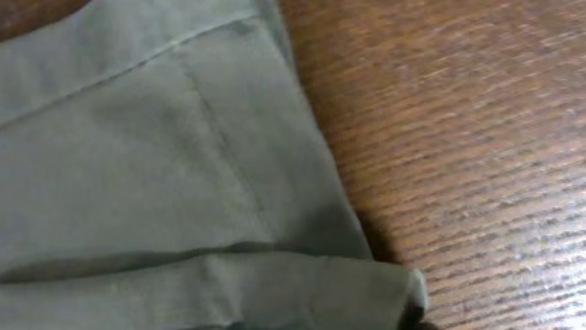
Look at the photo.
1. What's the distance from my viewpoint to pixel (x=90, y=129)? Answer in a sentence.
From where the picture was taken, pixel (x=90, y=129) is about 10.2 cm away.
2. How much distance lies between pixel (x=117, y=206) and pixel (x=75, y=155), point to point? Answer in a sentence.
The distance from pixel (x=117, y=206) to pixel (x=75, y=155) is 1.4 cm.
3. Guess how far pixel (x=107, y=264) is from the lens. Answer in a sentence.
The scene depth at pixel (x=107, y=264) is 10.9 cm.
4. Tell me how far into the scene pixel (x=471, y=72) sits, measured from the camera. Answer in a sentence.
Pixel (x=471, y=72) appears at a camera distance of 8.7 cm.
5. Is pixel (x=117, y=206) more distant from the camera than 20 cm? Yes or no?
no
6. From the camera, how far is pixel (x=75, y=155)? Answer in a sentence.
The camera is separated from pixel (x=75, y=155) by 10.3 cm.
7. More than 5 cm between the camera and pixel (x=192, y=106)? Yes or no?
yes
